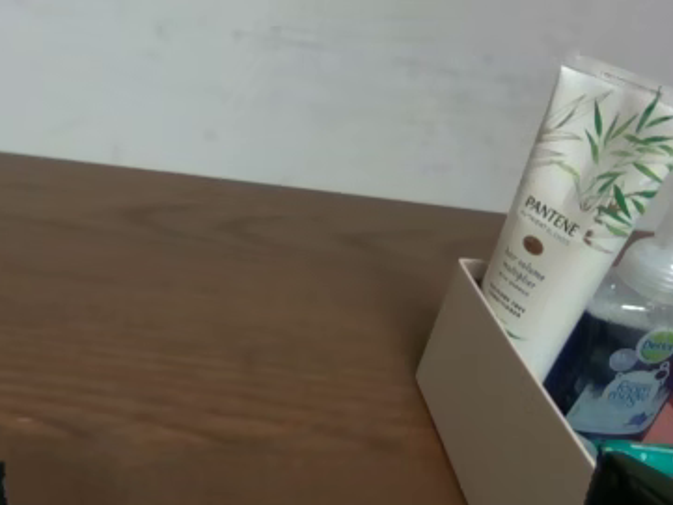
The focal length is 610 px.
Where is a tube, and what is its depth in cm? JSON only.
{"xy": [619, 125], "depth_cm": 26.2}
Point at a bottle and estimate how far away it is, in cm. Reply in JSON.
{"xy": [644, 330], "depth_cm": 31.7}
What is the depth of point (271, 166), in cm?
61.4
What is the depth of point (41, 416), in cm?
31.7
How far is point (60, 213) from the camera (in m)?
0.499
